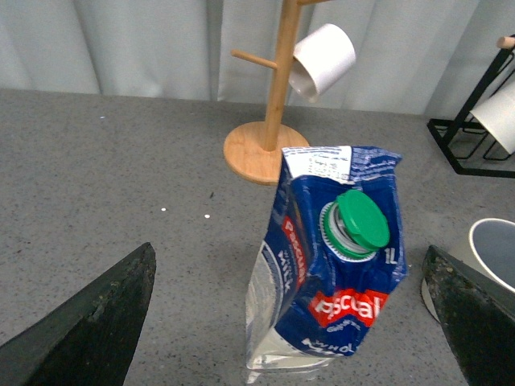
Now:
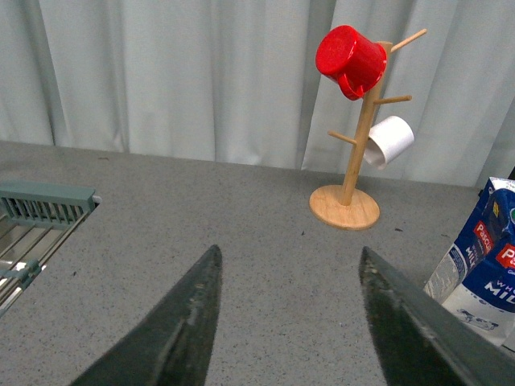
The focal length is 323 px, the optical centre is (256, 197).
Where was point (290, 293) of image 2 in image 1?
[186, 289]
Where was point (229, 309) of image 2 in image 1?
hidden
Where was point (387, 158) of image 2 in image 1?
[320, 85]
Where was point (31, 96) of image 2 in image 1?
out of view
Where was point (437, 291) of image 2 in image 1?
hidden
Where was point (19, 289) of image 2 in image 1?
out of view
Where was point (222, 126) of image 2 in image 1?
[98, 43]
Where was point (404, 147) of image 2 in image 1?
[343, 69]
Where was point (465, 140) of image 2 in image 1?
[418, 57]
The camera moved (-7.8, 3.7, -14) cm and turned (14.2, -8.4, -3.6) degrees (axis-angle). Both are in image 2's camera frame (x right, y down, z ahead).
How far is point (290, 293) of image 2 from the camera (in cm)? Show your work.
In image 1: (186, 289)
Lens distortion: small
Corrected for the turn = (186, 289) rotated by (-14.2, 8.4, 3.6) degrees = (221, 377)
Parallax in y = 377 - 293 = 84 px
Pixels from centre = 377 - 197 = 180 px
Depth = (focal length × move down - pixels from centre × move ahead) / parallax = (323 × 3.7 - 180 × (-14)) / 84 = (1195.1 - (-2520)) / 84 = 3715.1 / 84 = 44.2 cm
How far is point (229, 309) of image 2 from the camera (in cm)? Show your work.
In image 1: hidden, so can't triangulate
Depth ≈ 40.9 cm
